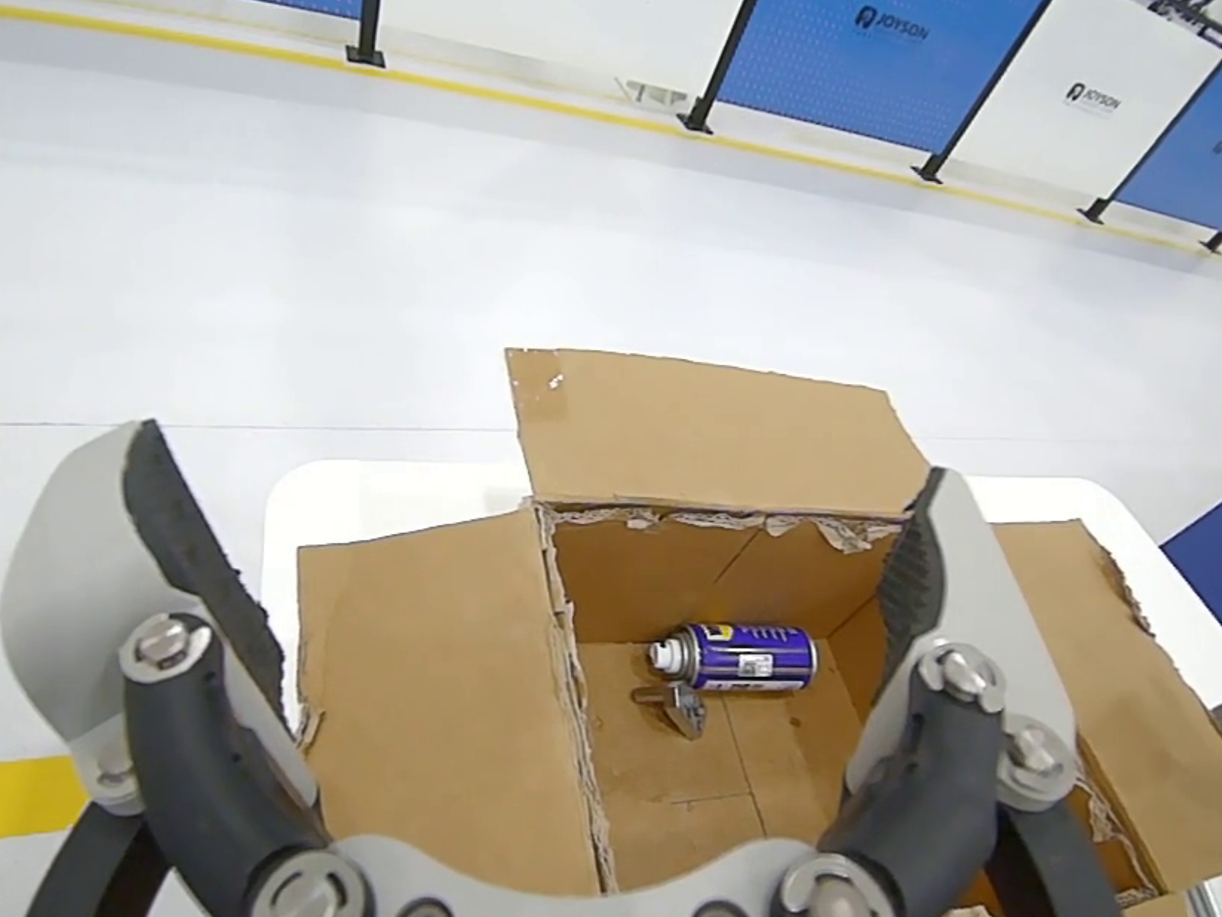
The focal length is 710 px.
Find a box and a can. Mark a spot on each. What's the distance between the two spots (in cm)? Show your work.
Box: at (473, 668), depth ≈ 31.4 cm
Can: at (711, 656), depth ≈ 47.7 cm
Offset in the image plane ≈ 14.4 cm
Depth offset = 47.7 - 31.4 = 16.3 cm
Total distance = sqrt(offset in the image plane^2 + depth offset^2) = sqrt(14.4^2 + 16.3^2) = 21.7 cm
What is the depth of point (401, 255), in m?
1.910
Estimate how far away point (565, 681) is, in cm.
31.3
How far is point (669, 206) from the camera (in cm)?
264.5
